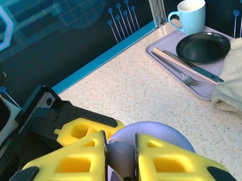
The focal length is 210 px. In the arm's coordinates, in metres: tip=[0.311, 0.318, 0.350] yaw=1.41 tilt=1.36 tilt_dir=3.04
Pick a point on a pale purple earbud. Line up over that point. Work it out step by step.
Pale purple earbud: at (121, 157)
Where the gripper would land: (122, 145)
Error right in the image ≈ -0.001 m
Error up in the image ≈ -0.005 m
Image right, in the arm's axes = (cos(yaw), sin(yaw)) = (cos(1.41), sin(1.41)) = (0.160, 0.987)
Image up, in the arm's axes = (-sin(yaw), cos(yaw)) = (-0.987, 0.160)
Move = error right · image right + error up · image up = -0.001 · (0.160, 0.987) + (-0.005) · (-0.987, 0.160) = (0.005, -0.002) m
Target = tip + move = (0.311, 0.318) + (0.005, -0.002) = (0.316, 0.316) m
Distance to move = √(0.005² + (-0.002)²) = 0.005 m
Lined up before the move (within 0.02 m)? 0.005 < 0.02, so yes
